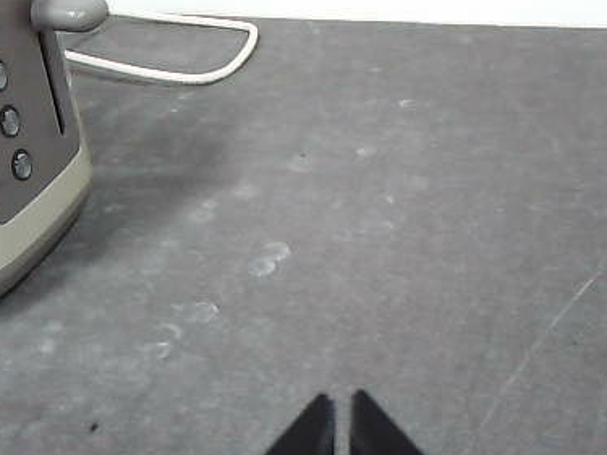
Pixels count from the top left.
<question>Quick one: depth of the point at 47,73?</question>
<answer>Roughly 0.348 metres.</answer>
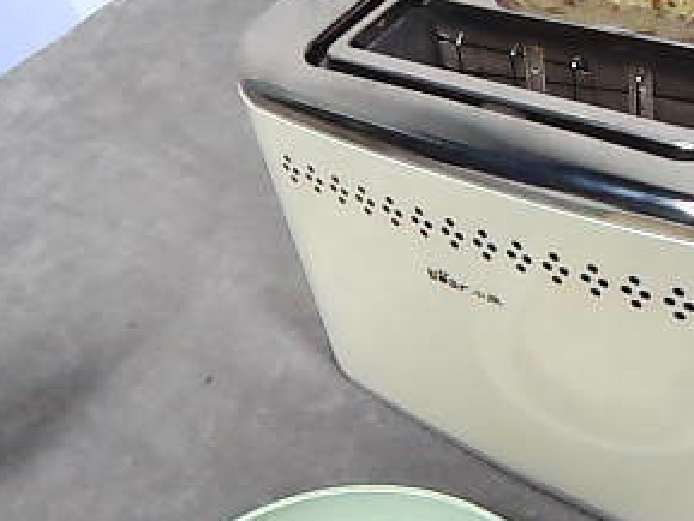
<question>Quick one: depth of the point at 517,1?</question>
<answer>Roughly 0.397 metres.</answer>
